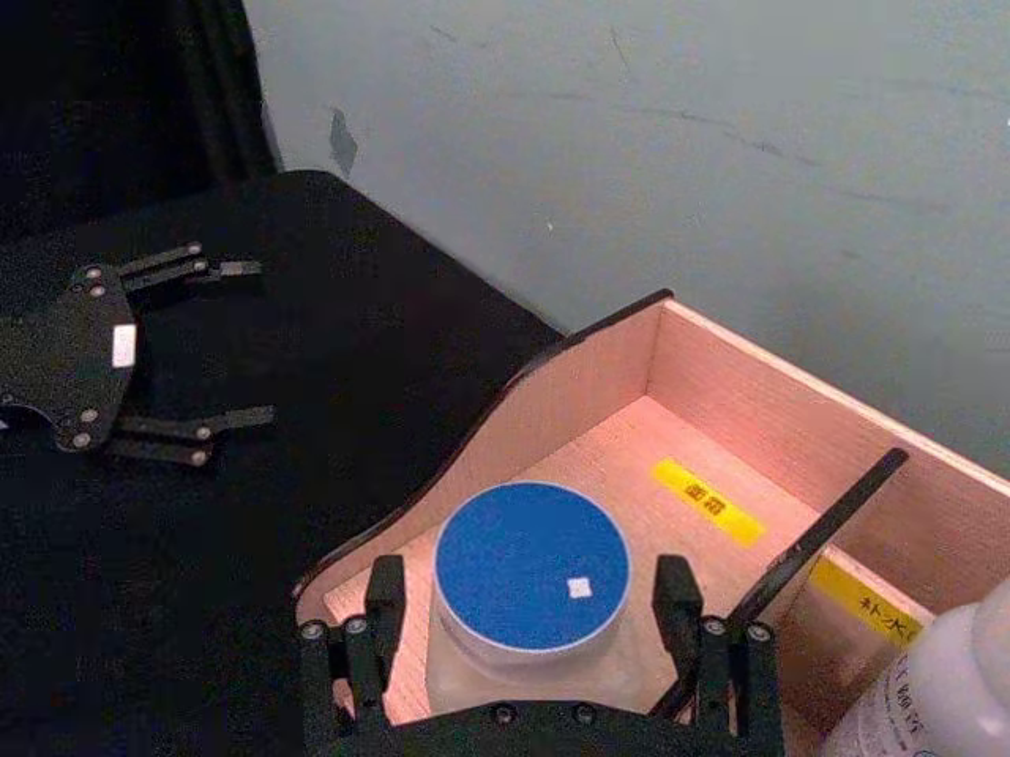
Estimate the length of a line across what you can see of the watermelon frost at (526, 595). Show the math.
Actual size ≈ 4.4 cm
Edges: (432, 598), (626, 593)
Size in the image = sqrt((626 - 432)^2 + (598 - 593)^2) = 194 px
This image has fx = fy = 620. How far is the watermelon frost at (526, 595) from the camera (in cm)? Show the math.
Distance = focal length * actual size / size in the image = 620 * 4.4 / 194 = 14.1 cm
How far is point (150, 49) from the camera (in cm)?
73.4
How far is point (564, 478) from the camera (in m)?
0.26
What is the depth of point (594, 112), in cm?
37.0
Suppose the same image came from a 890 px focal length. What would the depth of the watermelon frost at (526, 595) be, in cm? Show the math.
Distance = focal length * actual size / size in the image = 890 * 4.4 / 194 = 20.2 cm
